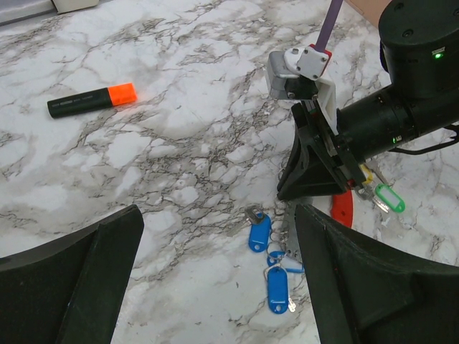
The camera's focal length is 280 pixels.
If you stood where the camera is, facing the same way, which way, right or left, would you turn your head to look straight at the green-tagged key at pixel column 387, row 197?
right
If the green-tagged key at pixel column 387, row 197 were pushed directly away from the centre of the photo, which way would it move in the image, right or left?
right
